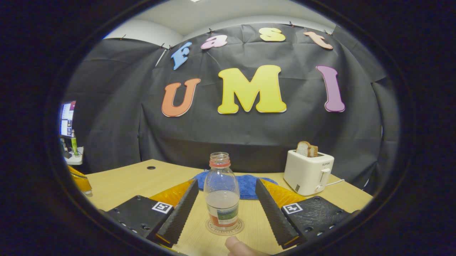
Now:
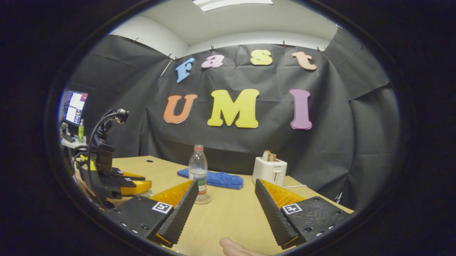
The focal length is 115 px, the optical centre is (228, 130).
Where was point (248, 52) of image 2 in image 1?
[254, 30]
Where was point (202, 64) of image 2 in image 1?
[202, 46]
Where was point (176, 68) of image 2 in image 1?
[172, 55]
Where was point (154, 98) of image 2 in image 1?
[149, 91]
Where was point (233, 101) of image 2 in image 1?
[249, 80]
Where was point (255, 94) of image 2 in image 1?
[276, 70]
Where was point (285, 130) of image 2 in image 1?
[320, 113]
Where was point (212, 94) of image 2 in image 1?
[220, 74]
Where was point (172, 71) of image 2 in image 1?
[167, 59]
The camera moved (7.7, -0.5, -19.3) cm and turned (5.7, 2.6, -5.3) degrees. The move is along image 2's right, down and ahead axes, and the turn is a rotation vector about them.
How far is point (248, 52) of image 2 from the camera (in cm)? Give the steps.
Same point in image 1: (254, 30)
Lens distortion: too large to triangulate
Depth ≈ 86.0 cm
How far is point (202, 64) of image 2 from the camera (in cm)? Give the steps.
Same point in image 1: (202, 46)
Lens distortion: too large to triangulate
Depth ≈ 100.0 cm
